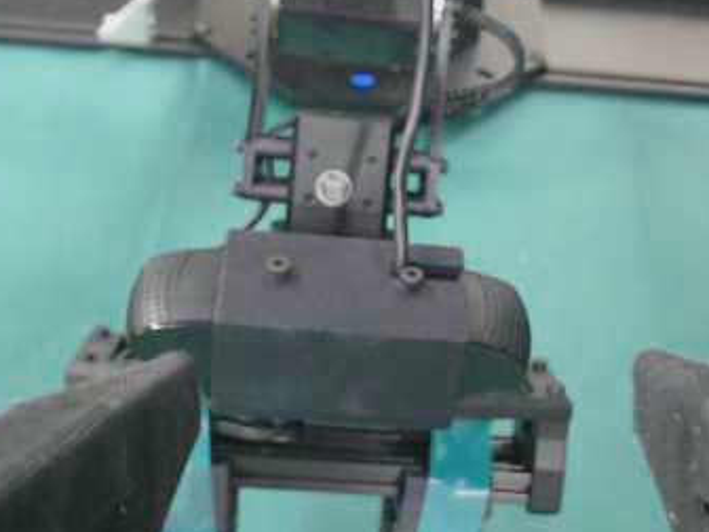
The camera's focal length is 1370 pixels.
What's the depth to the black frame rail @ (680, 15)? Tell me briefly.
Maybe 0.837 meters.
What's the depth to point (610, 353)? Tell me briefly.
Maybe 0.596 meters.
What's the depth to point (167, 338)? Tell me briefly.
Maybe 0.295 meters.
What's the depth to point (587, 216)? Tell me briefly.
Maybe 0.673 meters.
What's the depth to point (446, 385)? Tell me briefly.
Maybe 0.288 meters.
